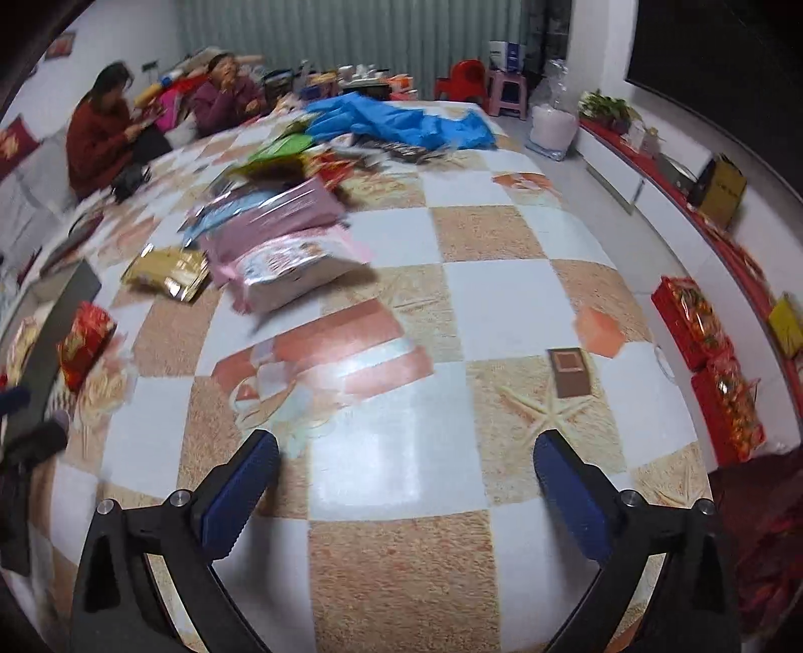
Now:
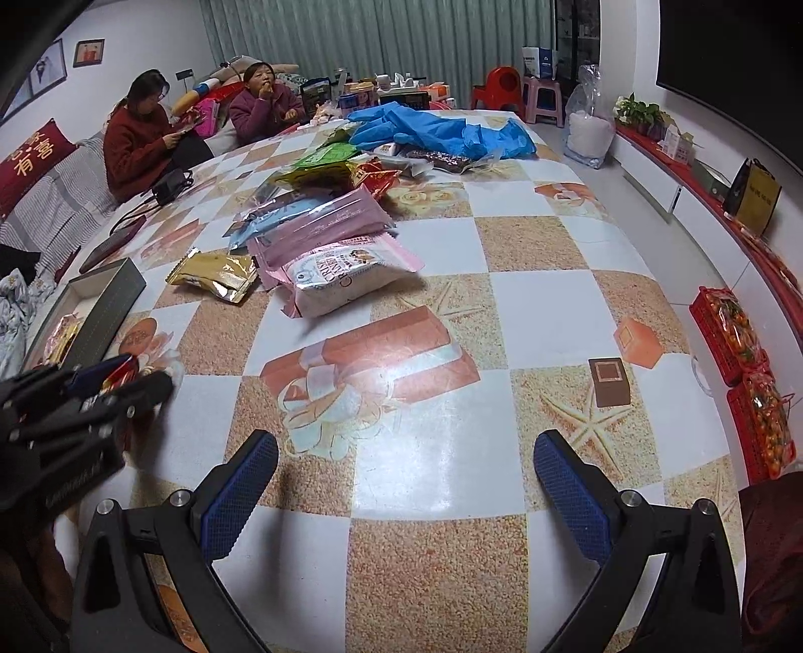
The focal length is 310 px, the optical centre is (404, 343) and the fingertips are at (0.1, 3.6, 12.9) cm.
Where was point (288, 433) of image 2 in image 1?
[241, 433]
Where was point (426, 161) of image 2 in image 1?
[382, 152]
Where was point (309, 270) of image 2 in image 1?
[258, 265]
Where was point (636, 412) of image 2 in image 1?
[597, 402]
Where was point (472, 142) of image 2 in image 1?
[429, 133]
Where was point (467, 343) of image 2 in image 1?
[421, 335]
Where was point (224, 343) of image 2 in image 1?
[176, 343]
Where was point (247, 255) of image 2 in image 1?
[198, 251]
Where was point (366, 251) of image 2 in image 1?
[316, 244]
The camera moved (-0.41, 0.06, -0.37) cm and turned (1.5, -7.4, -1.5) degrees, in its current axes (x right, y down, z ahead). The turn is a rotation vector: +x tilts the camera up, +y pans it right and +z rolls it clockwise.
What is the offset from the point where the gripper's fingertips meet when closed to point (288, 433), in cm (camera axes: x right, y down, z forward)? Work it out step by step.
Same point in image 1: (241, 433)
Lens distortion: too large to triangulate
Depth ≈ 12.5 cm
Right of the camera ≈ -5.1 cm
Down from the camera ≈ 3.9 cm
From the fingertips = (right, down, depth) − fingertips = (-5.1, 3.9, 12.5) − (0.1, 3.6, 12.9) = (-5.2, 0.3, -0.4) cm
Would the fingertips close on that exact spot? no
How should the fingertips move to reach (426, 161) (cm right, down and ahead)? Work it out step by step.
Same point in image 1: (382, 152)
Lens distortion: too large to triangulate
Depth ≈ 24.9 cm
Right of the camera ≈ 2.0 cm
Down from the camera ≈ -16.7 cm
From the fingertips = (right, down, depth) − fingertips = (2.0, -16.7, 24.9) − (0.1, 3.6, 12.9) = (1.9, -20.3, 12.0) cm
Would the fingertips close on that exact spot? no
